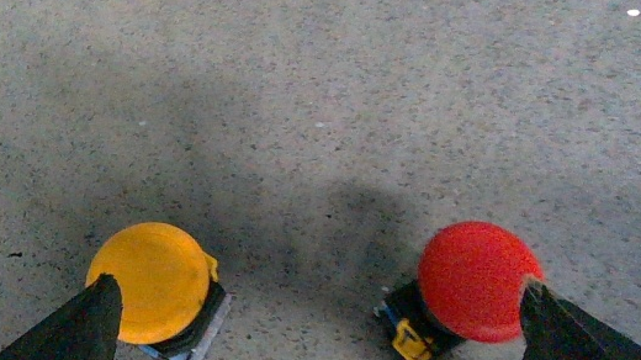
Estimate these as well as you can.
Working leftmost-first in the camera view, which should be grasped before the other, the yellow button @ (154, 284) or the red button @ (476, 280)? The yellow button.
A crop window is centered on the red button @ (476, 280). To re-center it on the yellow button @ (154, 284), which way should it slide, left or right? Left.
